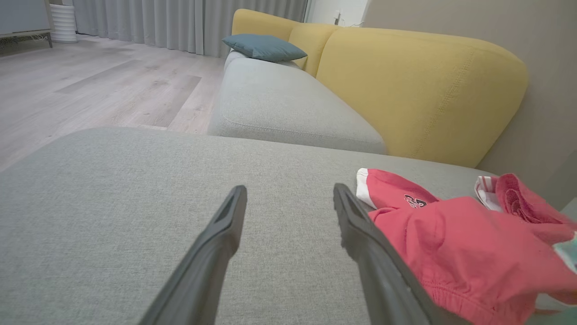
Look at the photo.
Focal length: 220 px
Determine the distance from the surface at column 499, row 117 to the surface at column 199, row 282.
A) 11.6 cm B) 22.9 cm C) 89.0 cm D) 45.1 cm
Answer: C) 89.0 cm
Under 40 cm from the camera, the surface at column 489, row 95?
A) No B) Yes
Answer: A) No
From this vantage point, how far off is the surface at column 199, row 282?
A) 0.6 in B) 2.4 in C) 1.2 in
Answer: B) 2.4 in
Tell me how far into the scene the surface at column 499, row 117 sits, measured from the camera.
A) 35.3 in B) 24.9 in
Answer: B) 24.9 in
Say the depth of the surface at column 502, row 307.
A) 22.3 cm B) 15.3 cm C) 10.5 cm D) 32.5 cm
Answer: B) 15.3 cm
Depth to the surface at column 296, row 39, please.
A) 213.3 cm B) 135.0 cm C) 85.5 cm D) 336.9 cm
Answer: A) 213.3 cm
